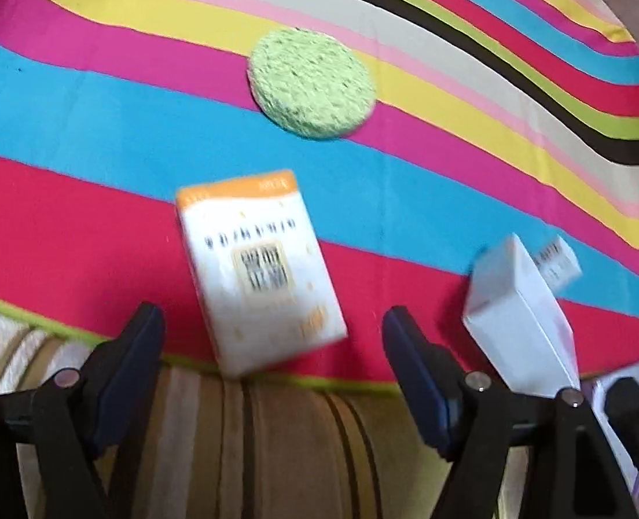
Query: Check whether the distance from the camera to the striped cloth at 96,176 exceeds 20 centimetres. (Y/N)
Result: N.
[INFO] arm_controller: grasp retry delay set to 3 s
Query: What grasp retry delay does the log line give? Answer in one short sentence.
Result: The grasp retry delay is 3 s.
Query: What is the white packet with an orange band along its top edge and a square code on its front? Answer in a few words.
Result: A packet of tissues
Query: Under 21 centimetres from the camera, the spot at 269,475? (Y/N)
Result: Y.
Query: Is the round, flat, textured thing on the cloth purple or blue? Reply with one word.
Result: Green
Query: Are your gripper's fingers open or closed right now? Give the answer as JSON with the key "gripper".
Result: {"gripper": "open"}
